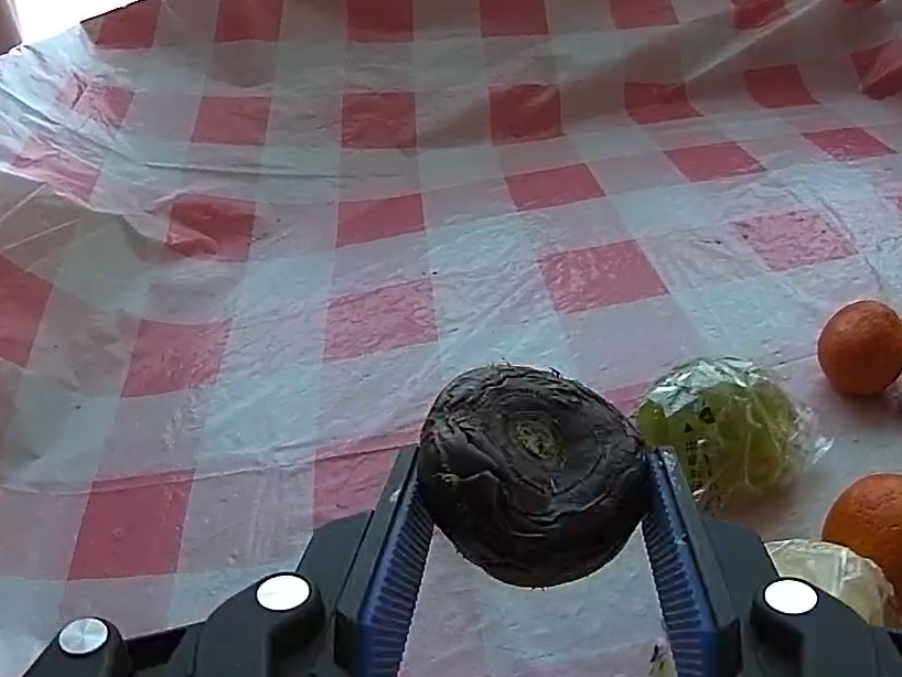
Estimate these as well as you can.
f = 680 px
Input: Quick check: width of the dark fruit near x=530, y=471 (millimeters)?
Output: Maybe 40 millimeters.
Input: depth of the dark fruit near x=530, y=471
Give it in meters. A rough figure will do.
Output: Its depth is about 0.11 meters.
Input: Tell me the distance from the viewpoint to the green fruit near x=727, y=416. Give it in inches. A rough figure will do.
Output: The camera is 8 inches from the green fruit near x=727, y=416.
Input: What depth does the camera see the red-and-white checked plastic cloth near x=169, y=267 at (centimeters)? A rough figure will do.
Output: That's 37 centimeters.
